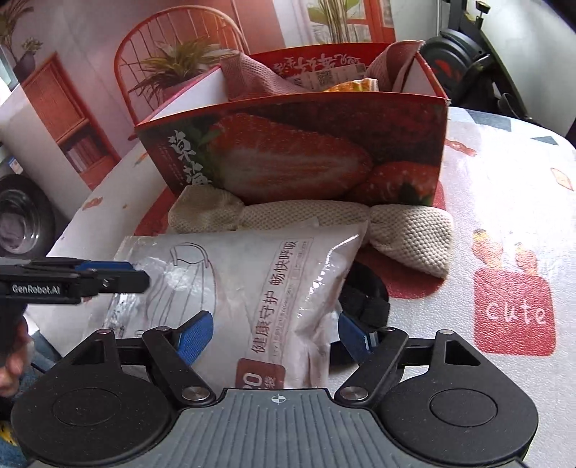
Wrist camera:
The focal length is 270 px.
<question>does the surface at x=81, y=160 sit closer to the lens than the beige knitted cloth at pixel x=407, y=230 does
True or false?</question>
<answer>false</answer>
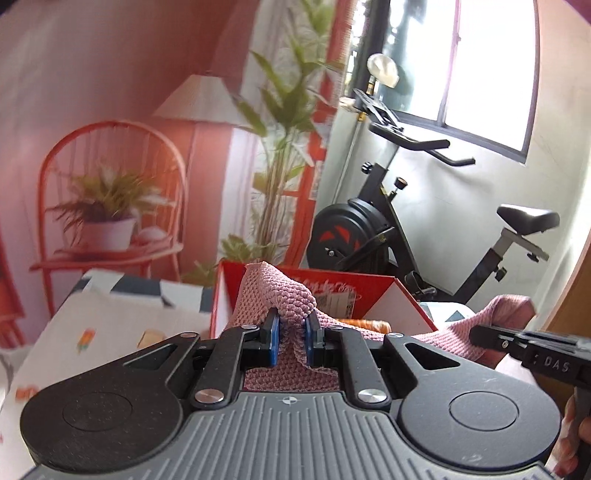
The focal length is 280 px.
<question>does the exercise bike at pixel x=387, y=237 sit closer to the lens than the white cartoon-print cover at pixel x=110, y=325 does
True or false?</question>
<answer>false</answer>
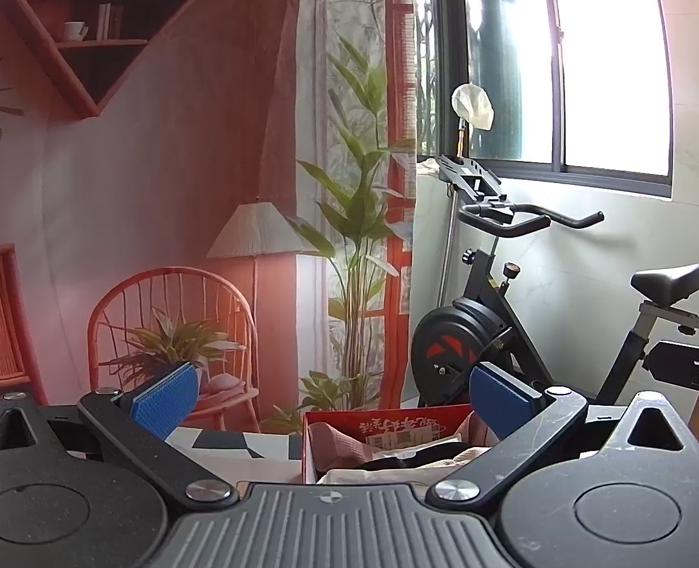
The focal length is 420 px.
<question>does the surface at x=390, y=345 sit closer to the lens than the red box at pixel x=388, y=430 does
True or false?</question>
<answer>false</answer>
